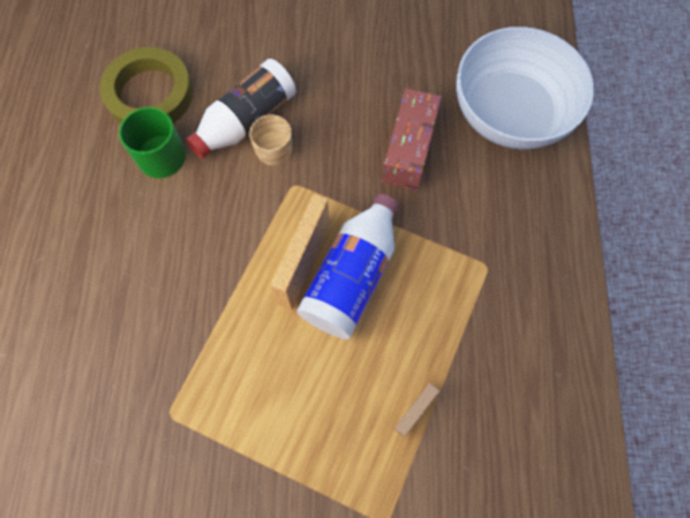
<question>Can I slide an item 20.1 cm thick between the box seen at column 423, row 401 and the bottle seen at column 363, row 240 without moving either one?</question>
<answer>no</answer>
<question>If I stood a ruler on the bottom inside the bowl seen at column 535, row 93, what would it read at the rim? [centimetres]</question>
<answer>5.2 cm</answer>
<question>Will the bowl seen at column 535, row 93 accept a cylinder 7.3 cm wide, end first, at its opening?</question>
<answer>yes</answer>
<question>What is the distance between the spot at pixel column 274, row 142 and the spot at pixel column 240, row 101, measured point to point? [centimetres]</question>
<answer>6.4 cm</answer>
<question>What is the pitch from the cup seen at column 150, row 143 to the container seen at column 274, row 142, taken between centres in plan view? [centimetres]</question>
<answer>14.1 cm</answer>
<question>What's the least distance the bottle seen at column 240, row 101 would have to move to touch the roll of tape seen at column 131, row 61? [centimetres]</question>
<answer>4.1 cm</answer>
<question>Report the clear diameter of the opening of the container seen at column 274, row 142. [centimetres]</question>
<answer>4.6 cm</answer>
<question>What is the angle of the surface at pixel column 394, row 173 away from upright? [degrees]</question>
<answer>1°</answer>
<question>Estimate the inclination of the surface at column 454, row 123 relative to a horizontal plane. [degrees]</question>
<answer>0°</answer>
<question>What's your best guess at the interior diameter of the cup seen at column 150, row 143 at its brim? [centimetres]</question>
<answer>5.7 cm</answer>
